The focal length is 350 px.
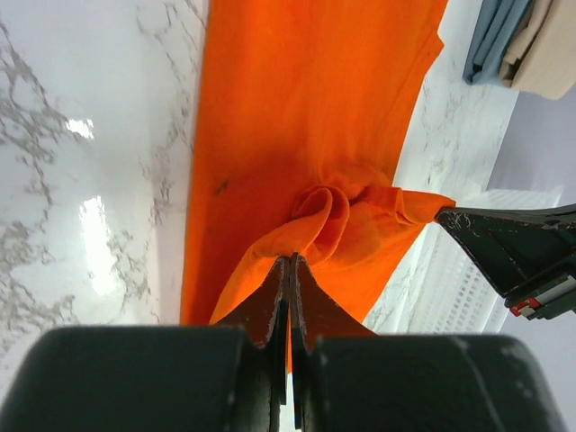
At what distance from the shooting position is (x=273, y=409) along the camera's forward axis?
68 millimetres

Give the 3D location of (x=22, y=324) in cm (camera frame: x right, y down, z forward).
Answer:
(-11.7, 4.6, 15.1)

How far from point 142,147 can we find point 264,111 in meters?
0.070

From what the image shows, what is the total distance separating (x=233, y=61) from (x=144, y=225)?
93 millimetres

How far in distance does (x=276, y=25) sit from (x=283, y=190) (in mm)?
96

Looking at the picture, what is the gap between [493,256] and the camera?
0.908 ft

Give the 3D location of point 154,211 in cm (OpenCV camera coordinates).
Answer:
(-7.0, -0.3, 17.7)

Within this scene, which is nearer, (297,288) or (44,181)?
(297,288)

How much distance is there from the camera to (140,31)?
14.3 cm

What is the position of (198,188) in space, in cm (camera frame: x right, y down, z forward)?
(-5.1, -1.5, 18.9)

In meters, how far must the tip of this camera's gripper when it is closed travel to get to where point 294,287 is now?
0.046

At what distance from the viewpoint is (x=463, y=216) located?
11.20 inches

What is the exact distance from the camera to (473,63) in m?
0.381

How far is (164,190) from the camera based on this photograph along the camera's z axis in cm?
17.7

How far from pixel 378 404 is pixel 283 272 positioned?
8.9 cm

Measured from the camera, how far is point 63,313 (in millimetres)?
162

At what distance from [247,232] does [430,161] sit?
0.902 ft

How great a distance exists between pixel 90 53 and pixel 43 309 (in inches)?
4.37

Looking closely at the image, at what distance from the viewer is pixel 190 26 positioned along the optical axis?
15.6 cm

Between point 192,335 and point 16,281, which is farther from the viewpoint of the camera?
point 16,281

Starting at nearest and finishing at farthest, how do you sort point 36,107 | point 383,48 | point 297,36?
point 36,107 < point 297,36 < point 383,48

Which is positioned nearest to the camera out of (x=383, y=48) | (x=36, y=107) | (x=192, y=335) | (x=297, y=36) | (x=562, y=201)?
(x=192, y=335)

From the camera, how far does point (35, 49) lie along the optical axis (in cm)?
12.1

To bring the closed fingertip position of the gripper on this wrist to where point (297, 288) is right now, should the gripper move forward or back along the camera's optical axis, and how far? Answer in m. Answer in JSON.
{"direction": "back", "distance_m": 0.047}

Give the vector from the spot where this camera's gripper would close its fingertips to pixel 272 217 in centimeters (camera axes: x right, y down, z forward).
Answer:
(-1.2, -1.9, 8.2)

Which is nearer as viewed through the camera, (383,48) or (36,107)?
(36,107)

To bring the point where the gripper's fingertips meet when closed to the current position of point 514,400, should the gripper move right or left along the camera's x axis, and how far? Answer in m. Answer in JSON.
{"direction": "right", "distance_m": 0.020}
